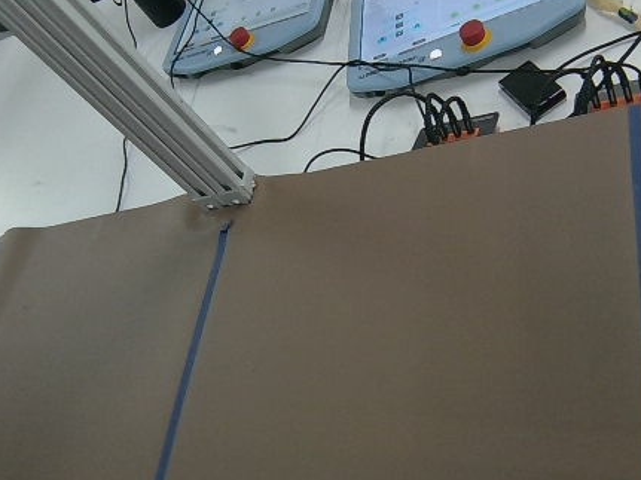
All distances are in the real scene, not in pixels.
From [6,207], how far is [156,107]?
707 millimetres

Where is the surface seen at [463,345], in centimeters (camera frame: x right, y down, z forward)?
(10.7, 7.9, 50.6)

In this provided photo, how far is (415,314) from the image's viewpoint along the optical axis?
1.780 ft

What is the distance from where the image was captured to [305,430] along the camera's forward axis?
53.7cm

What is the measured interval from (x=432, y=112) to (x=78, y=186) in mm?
646

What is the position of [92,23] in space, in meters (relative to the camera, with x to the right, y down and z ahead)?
(-0.176, -0.169, 0.555)

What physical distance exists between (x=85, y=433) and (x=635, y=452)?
1.600ft

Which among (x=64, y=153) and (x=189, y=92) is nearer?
(x=189, y=92)

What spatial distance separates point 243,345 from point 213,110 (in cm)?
52.0

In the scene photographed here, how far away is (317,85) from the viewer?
37.30 inches

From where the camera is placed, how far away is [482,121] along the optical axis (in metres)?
0.731

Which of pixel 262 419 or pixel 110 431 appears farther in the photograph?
pixel 110 431

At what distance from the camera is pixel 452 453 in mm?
465

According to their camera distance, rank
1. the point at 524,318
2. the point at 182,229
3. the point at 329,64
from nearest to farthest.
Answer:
the point at 524,318
the point at 182,229
the point at 329,64

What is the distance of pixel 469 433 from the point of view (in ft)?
1.532

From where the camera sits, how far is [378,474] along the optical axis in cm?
48.6

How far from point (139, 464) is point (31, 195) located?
706 millimetres

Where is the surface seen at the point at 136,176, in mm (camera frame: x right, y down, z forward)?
(-274, -95, 1054)

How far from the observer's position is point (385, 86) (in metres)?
0.828

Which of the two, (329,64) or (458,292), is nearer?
(458,292)

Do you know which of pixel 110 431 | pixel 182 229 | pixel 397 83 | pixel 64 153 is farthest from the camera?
pixel 64 153

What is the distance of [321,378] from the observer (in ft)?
1.823

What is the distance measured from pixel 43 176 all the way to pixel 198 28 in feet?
1.176
